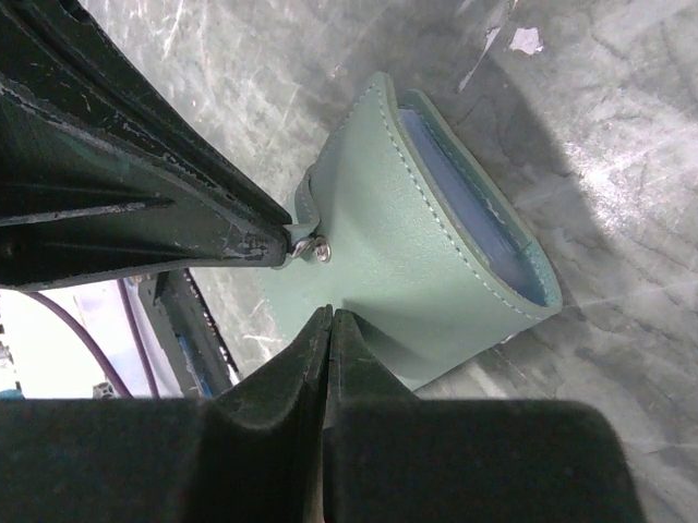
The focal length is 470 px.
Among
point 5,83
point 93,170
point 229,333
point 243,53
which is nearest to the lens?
point 5,83

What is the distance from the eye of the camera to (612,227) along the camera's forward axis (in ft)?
0.35

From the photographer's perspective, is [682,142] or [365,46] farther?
[365,46]

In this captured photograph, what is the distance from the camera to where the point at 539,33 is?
0.11 m

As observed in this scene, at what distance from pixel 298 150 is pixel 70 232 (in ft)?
0.31

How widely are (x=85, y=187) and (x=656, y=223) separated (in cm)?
13.5

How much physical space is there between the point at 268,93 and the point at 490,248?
0.14 m

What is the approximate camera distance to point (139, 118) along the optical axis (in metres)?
0.11

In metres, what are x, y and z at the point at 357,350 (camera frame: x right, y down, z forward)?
(0.002, 0.020, 0.105)

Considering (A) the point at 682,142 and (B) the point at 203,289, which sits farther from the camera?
(B) the point at 203,289

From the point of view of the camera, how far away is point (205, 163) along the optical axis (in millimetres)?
125

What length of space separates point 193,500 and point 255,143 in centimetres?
20.8

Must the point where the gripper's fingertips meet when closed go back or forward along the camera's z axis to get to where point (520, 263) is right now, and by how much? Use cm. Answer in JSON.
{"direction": "back", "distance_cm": 3.4}

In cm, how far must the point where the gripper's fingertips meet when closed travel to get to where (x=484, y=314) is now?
5.4

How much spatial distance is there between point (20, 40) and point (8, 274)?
0.06 meters

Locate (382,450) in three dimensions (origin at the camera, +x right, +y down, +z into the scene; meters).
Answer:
(0.002, 0.012, 0.031)

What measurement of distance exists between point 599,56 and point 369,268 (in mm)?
73

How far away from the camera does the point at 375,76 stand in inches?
4.60

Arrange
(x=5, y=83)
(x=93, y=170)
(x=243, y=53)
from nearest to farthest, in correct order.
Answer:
(x=5, y=83) < (x=93, y=170) < (x=243, y=53)

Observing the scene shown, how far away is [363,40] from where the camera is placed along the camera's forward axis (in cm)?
15.4

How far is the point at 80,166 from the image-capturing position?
0.12 meters

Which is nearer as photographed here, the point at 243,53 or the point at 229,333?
the point at 243,53

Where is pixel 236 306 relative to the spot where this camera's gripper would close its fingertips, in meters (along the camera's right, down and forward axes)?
(-0.064, 0.009, 0.138)

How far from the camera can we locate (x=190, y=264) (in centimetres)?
13.9

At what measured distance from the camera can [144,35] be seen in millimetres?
310

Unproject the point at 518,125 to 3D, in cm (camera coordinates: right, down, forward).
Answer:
(4.3, -3.4, 11.8)

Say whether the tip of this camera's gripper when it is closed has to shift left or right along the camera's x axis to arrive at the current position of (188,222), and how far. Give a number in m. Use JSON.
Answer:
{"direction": "left", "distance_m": 0.040}
